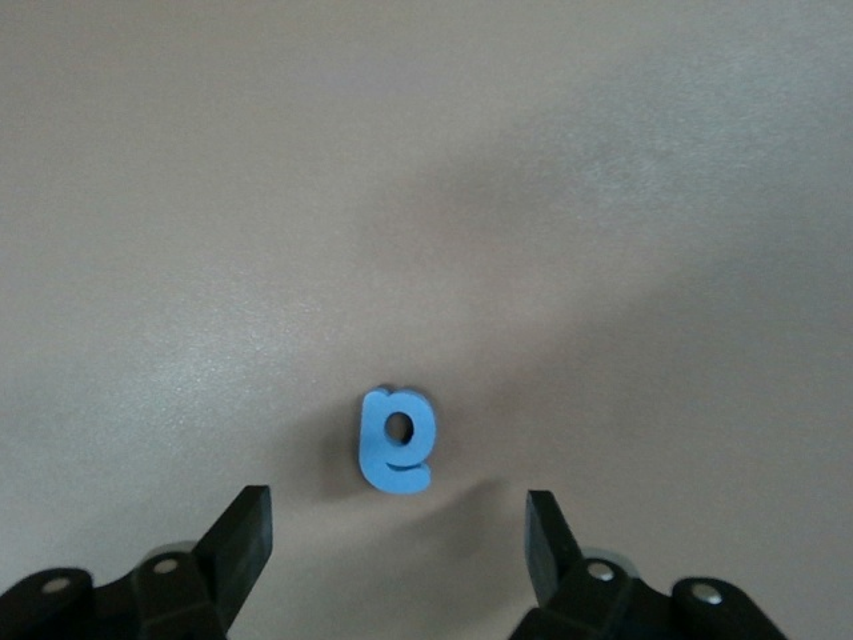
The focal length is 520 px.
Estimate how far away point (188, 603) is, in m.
0.091
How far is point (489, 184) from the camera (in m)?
0.164
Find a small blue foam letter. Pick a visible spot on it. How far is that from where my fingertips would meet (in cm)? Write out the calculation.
Where the fingertips would meet: pixel (398, 520), depth ≈ 16.4 cm
Small blue foam letter: pixel (392, 463), depth ≈ 16.6 cm
Forward = object depth − fingertip depth = 16.6 − 16.4 = 0.2 cm
Right of the fingertips ≈ -0.2 cm
Down from the fingertips ≈ -1.8 cm
Total distance = √(forward² + right² + down²) = √(0.2² + (-0.2)² + (-1.8)²) = 1.8 cm
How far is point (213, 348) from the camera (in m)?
0.172
